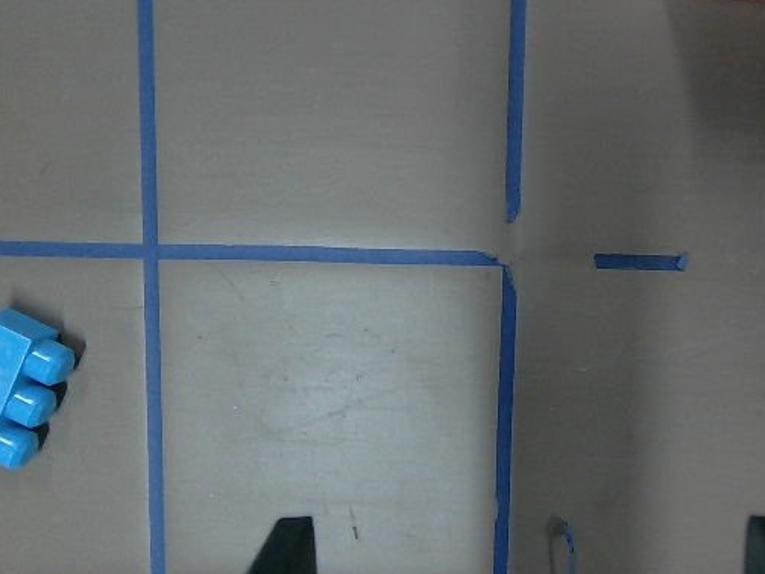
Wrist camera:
Left/right offset of the blue brick seen at (23, 384) with respect to the end effector?
Options: right by 31.3 cm | left by 31.3 cm
left by 31.3 cm
how far till the fingertips are even with the blue brick seen at (23, 384)
Options: 13.7 cm | 29.1 cm | 6.4 cm
29.1 cm
